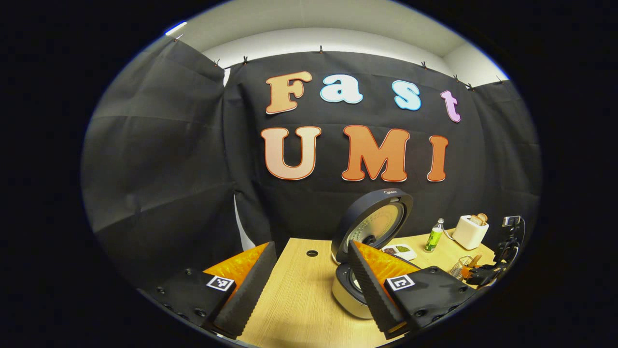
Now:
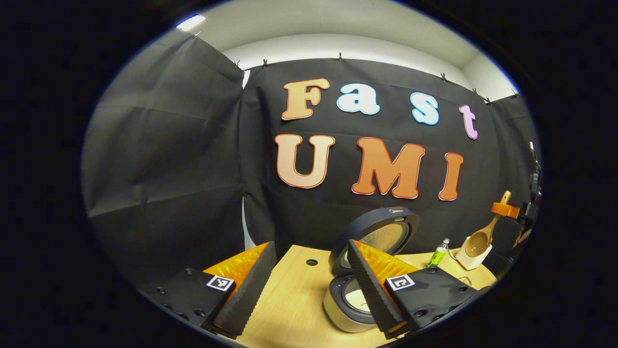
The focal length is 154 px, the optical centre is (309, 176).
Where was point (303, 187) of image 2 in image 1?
[293, 179]
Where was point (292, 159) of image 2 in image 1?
[280, 152]
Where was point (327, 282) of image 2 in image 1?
[332, 271]
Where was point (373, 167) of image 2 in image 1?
[361, 154]
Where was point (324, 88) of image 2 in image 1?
[306, 81]
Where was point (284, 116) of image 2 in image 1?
[268, 110]
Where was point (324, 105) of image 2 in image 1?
[308, 97]
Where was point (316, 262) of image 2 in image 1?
[316, 252]
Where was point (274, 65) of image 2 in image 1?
[255, 62]
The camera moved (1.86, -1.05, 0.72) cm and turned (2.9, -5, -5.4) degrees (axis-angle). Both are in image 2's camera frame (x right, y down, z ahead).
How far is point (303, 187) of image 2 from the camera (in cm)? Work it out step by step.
Same point in image 1: (293, 179)
Lens distortion: small
Corrected for the turn = (293, 179) rotated by (-2.9, 5, 5.4) degrees = (306, 186)
Shift in x = 306 - 303 = 3 px, too small to triangulate
Depth by eye: about 83.9 cm
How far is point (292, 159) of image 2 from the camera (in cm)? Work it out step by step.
Same point in image 1: (280, 152)
Lens distortion: small
Corrected for the turn = (280, 152) rotated by (-2.9, 5, 5.4) degrees = (296, 158)
Shift in x = 296 - 292 = 4 px, too small to triangulate
Depth by eye: about 83.5 cm
